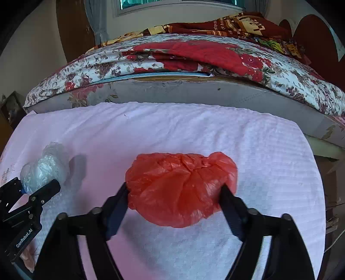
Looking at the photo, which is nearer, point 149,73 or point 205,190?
point 205,190

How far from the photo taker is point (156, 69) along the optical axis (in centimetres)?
24.4

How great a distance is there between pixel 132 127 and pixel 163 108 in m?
0.06

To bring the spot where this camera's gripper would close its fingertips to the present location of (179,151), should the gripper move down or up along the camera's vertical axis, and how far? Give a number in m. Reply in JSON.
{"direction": "up", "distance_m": 0.033}

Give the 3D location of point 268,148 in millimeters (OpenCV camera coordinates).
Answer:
(135, 0, 155)

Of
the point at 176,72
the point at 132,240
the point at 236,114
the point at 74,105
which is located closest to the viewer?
the point at 132,240

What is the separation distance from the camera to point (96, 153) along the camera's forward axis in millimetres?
174

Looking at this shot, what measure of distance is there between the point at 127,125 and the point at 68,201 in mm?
151

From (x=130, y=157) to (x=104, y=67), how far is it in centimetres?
26.0

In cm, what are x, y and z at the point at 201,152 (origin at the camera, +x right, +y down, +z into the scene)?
(3.4, 0.5, 16.1)

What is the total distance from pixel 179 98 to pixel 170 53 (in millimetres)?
100

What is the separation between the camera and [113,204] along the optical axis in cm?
7.6

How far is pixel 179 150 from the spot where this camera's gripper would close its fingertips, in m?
0.05

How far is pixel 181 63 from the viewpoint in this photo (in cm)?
22.9

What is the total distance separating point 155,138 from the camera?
18.1 centimetres

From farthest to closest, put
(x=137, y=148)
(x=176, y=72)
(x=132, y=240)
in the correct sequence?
(x=176, y=72), (x=137, y=148), (x=132, y=240)

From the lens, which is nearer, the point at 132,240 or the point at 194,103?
the point at 132,240

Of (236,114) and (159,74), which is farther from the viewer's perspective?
(159,74)

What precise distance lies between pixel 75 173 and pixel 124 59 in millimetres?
256

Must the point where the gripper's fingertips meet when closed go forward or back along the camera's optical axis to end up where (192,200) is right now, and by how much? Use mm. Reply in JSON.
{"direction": "back", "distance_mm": 43}

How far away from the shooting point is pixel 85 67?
0.26 m

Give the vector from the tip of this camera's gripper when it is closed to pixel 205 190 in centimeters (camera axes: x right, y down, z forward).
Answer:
(2.1, -0.6, -4.0)

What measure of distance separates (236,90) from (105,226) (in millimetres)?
290

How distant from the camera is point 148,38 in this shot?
465 mm

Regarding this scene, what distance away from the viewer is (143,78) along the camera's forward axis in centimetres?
25.4

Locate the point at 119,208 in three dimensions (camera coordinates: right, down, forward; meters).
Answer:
(-0.038, 0.042, 0.080)

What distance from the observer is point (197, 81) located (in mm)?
238
